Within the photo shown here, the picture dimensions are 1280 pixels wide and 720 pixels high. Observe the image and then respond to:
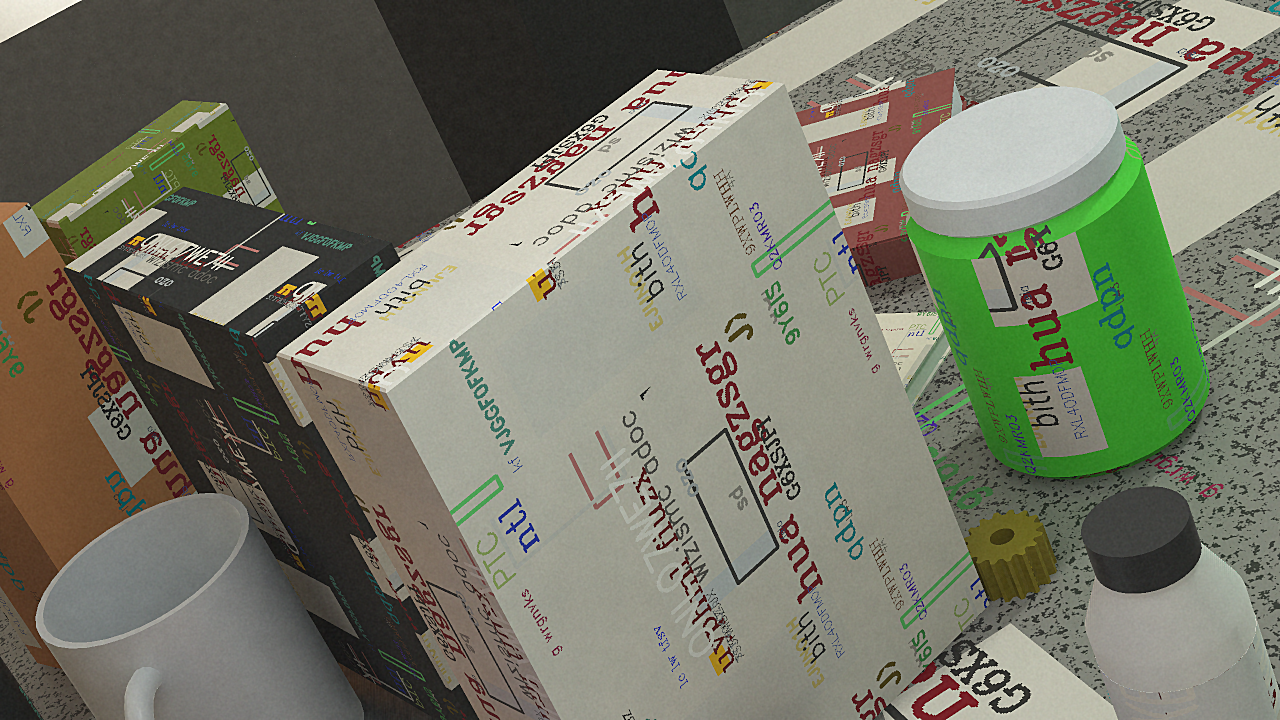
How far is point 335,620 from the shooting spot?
0.85 m

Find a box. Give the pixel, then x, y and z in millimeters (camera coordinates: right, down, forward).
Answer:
[648, 432], at (3, 22, 650)

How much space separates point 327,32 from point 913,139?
3291mm

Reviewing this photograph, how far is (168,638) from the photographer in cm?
77.0

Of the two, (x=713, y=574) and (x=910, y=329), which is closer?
(x=713, y=574)

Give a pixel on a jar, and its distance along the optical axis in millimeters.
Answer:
(1054,282), 749 millimeters

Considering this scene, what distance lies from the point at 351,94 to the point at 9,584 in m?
2.98

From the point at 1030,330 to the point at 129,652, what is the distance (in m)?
0.33

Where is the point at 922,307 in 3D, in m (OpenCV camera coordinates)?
(0.121, -0.023, 0.943)

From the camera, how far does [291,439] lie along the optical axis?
29.55 inches

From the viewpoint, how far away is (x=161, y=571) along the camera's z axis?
852mm

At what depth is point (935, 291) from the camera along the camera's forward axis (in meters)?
0.78

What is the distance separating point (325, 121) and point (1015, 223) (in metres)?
3.14

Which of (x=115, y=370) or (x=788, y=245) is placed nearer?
(x=788, y=245)

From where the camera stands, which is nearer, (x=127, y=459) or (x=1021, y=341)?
(x=1021, y=341)

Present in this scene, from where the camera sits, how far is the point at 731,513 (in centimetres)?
67.6

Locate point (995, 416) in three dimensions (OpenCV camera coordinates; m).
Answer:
(0.129, 0.021, 0.797)

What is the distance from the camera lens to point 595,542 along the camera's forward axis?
0.65 metres

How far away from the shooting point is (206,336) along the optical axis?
75.2cm
